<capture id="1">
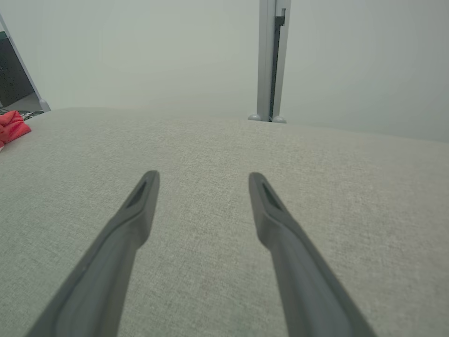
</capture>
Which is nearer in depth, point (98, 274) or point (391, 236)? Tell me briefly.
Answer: Looks like point (98, 274).
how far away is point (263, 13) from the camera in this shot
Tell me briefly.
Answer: 20.3 inches or so.
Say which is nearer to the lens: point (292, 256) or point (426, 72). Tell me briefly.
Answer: Point (292, 256), it seems.
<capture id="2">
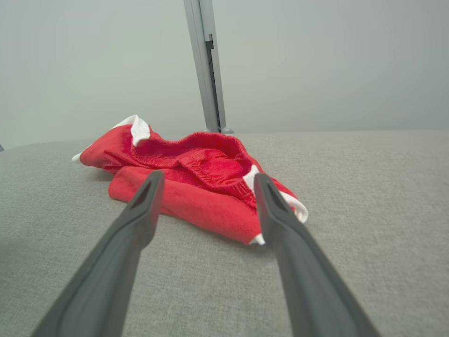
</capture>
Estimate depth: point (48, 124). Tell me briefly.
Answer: Somewhere near 31.3 inches.
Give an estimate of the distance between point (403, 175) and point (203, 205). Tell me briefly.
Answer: Around 8.9 inches.
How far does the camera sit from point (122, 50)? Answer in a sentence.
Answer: That's 23.9 inches.
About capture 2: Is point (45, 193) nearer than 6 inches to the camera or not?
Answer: no
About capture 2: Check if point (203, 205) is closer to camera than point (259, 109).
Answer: yes
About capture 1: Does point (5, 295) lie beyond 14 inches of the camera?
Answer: no
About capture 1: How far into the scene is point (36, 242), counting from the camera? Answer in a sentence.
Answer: I'd say 7.7 inches.
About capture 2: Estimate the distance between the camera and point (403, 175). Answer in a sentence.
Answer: It's about 10.2 inches away.
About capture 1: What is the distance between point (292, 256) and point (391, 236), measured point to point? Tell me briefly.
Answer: Best guess: 6.4 inches.
